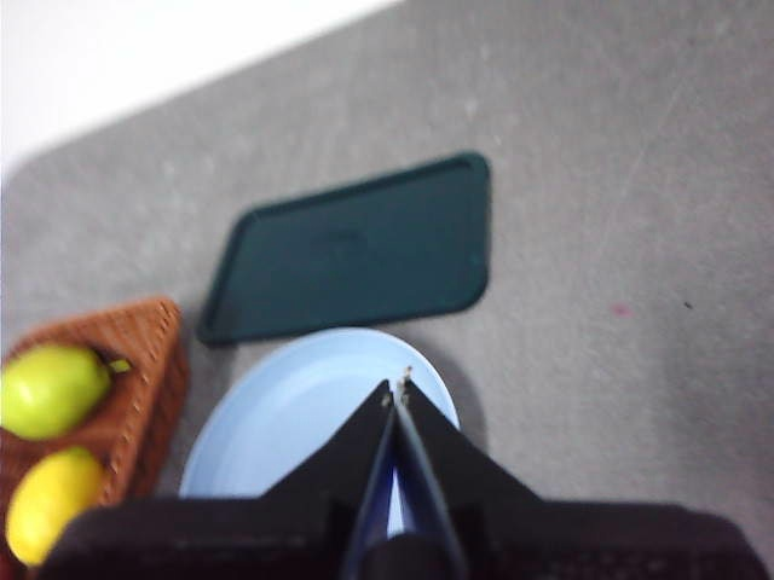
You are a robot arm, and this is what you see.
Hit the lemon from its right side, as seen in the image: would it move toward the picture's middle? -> no
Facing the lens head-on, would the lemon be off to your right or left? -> right
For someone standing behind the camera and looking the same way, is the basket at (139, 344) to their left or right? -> left
